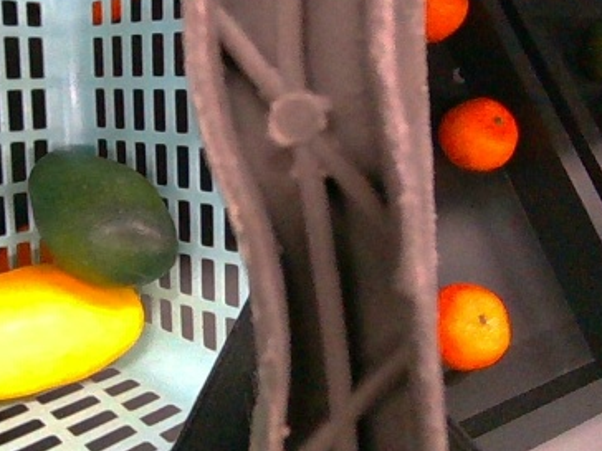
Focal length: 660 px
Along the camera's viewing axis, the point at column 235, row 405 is 76mm out.
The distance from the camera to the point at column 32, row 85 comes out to 311mm.
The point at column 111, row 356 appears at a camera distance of 305mm.
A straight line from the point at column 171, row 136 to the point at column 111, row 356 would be 106mm long.
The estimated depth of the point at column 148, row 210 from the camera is 292mm.
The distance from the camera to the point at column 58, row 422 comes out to 275mm.
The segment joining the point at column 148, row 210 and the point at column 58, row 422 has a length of 97mm.
